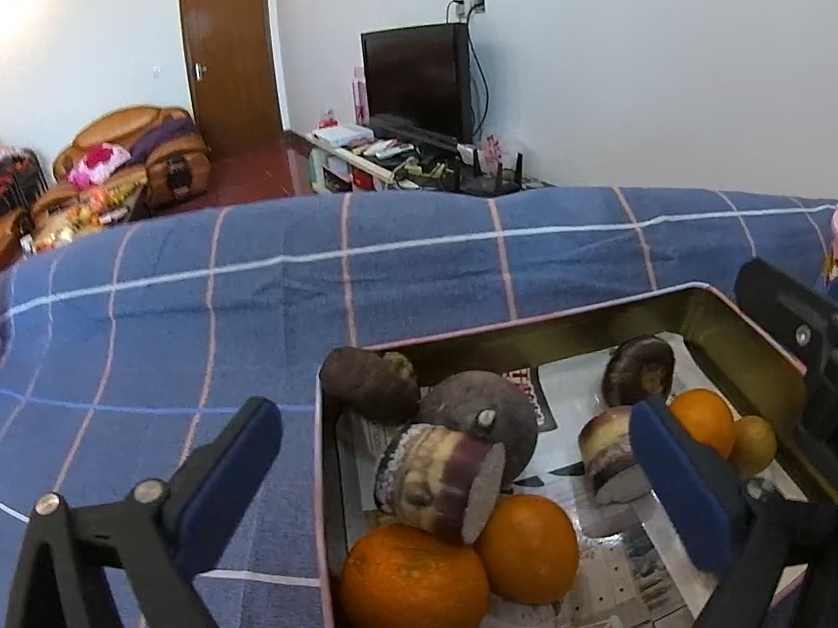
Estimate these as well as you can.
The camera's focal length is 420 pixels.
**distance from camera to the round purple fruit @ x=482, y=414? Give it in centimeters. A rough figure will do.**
13 centimeters

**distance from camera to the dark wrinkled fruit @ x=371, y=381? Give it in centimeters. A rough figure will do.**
15 centimeters

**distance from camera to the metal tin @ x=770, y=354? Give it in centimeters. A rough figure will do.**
16 centimeters

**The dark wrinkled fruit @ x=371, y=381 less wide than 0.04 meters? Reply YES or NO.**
YES

